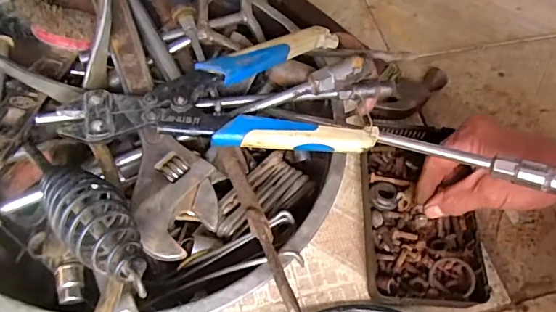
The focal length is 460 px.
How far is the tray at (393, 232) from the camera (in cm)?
44.6
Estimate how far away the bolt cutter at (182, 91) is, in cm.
33.0
